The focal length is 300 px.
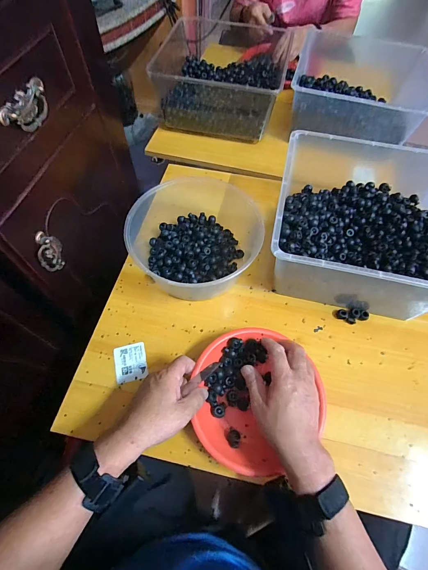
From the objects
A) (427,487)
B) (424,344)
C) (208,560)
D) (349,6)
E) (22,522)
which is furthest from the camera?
(349,6)

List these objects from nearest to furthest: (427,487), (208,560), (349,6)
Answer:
(208,560), (427,487), (349,6)

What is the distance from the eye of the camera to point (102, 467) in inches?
12.74

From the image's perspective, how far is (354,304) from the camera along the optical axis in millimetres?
523

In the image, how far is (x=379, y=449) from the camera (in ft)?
1.41

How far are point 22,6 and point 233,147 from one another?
1.660 feet

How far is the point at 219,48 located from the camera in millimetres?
960

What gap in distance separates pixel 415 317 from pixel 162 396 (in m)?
0.45

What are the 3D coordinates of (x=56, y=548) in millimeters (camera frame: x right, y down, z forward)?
(-159, 267, 303)

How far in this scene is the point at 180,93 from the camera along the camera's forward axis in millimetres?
760

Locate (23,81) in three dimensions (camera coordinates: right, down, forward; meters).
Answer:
(-0.239, -0.255, 0.376)

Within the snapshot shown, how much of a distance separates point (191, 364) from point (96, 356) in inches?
6.59

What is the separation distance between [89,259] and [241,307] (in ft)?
1.17

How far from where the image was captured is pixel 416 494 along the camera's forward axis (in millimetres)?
404

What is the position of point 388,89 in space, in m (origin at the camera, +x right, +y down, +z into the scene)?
(0.503, -0.563, 0.861)

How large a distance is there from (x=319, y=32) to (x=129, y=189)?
76.8 centimetres

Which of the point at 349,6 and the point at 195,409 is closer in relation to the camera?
the point at 195,409

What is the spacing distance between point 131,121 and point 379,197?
118.7 centimetres

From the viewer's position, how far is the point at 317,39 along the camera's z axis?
0.91 metres

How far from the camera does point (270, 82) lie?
0.77 m

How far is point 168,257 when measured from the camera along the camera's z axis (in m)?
0.56

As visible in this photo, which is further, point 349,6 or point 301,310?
point 349,6
